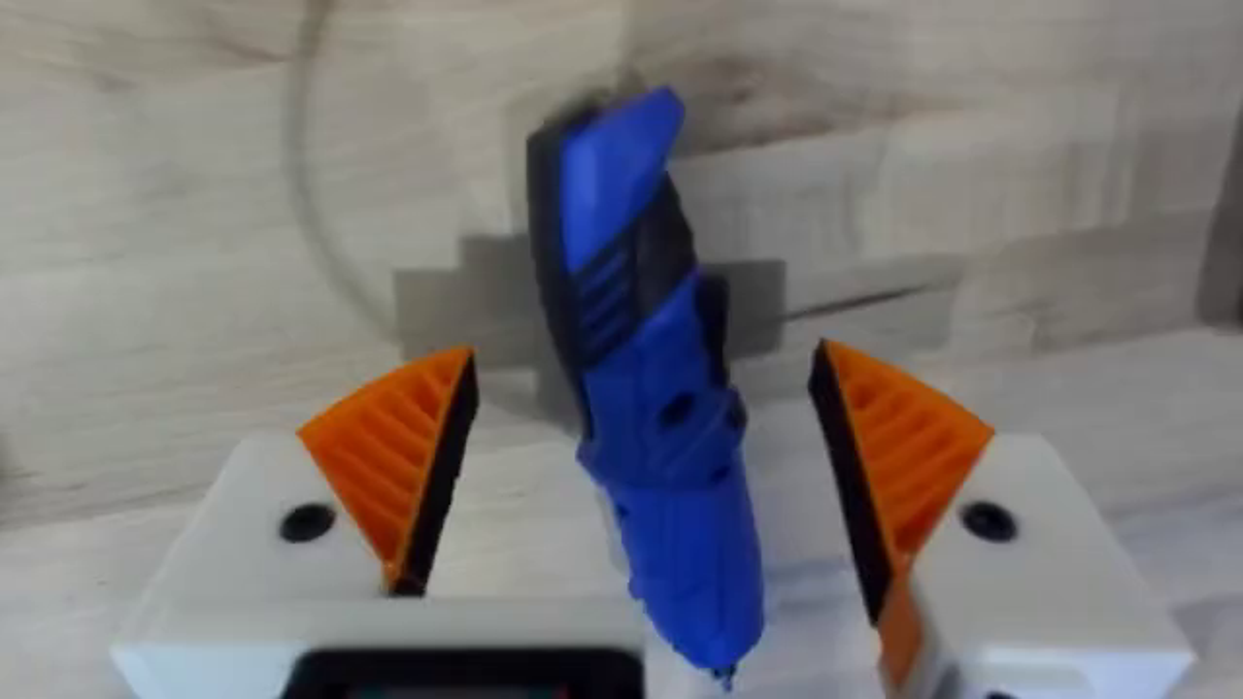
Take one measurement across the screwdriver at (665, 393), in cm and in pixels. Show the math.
Physical span ~ 4.7 cm
Endpoints: (581, 413), (728, 379)
Apparent span = sqrt((728 - 581)**2 + (413 - 379)**2) = 151 px
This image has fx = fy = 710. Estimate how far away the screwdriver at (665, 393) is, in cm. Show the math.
Depth = focal length * physical span / apparent span = 710 * 4.7 / 151 = 22.1 cm
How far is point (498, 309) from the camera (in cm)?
23.8
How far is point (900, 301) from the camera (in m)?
0.248
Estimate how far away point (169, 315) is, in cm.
23.0
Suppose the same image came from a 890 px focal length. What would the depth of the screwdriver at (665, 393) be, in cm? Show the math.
Depth = focal length * physical span / apparent span = 890 * 4.7 / 151 = 27.7 cm
